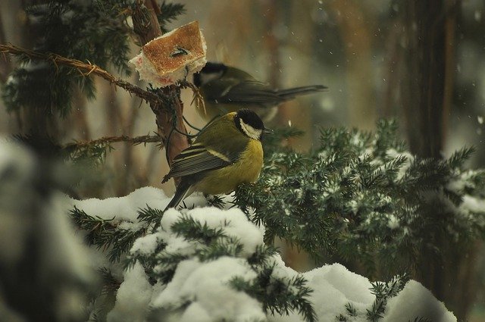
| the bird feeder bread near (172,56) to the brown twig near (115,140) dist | 9.8 centimetres. |
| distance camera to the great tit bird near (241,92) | 115.6 centimetres. |
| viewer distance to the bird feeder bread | 78.3 centimetres. |
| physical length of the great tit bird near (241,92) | 15.9 centimetres. |
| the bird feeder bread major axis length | 6.1 centimetres. |
